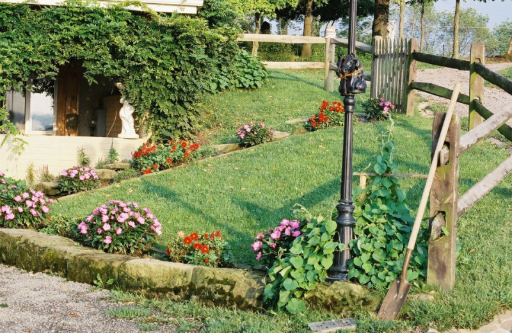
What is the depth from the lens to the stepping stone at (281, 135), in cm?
1175.0
